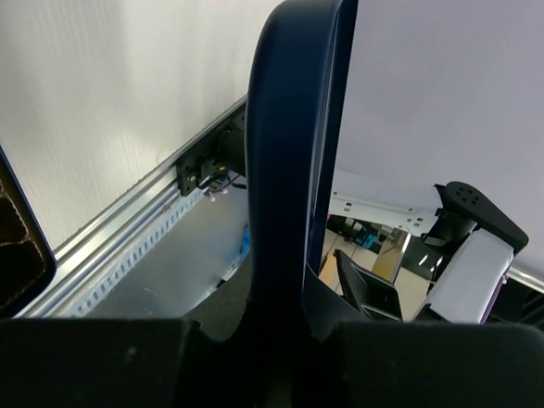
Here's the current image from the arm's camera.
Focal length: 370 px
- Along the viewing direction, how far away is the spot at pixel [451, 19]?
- 0.562 m
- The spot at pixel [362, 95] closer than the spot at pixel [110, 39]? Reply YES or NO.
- NO
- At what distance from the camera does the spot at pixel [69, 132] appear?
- 0.298 m
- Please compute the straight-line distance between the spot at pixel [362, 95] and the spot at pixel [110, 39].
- 0.532 m
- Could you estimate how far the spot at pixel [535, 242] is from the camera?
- 0.730 m
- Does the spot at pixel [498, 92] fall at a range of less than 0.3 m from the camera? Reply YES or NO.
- NO
